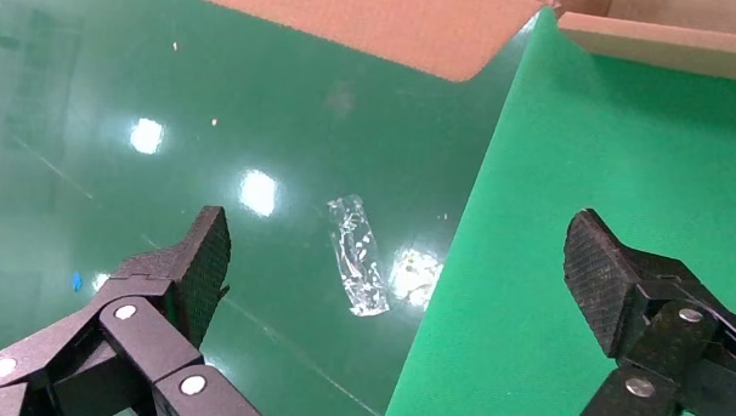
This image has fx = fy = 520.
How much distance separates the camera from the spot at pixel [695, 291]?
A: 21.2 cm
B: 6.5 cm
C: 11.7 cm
C
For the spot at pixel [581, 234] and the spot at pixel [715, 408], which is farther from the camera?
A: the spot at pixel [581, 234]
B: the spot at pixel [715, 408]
A
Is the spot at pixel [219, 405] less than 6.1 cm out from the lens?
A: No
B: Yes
A
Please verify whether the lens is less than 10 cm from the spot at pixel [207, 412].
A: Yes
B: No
A
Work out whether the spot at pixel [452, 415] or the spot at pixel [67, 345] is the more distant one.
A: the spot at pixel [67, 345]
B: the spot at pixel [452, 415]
B
